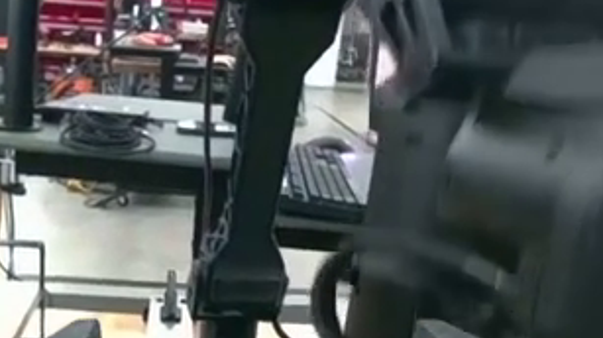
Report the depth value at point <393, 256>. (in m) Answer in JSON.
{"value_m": 0.221}
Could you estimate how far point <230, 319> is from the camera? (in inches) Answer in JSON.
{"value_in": 23.1}
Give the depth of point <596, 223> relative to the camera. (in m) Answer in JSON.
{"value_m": 0.151}
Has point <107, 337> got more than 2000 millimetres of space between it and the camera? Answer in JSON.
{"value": false}
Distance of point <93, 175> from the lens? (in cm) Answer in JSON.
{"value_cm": 96.6}
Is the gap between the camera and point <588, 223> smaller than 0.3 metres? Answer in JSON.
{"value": true}
